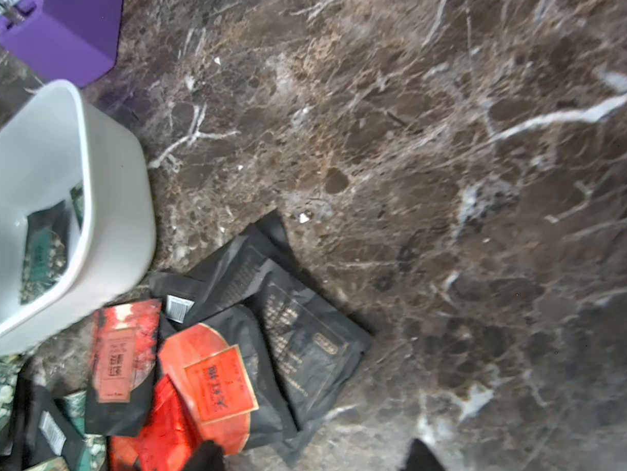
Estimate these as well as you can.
Input: Vertical offset of the white storage box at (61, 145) w.r.t. gripper axis, gripper frame. Answer in a sentence.
Output: Moving 34 millimetres up aligns it.
Input: For this image, determine the depth of the white storage box. Tell me briefly.
Output: About 298 millimetres.
Input: The white storage box: left or right of the hand? Tell me briefly.
Output: Easy: left.
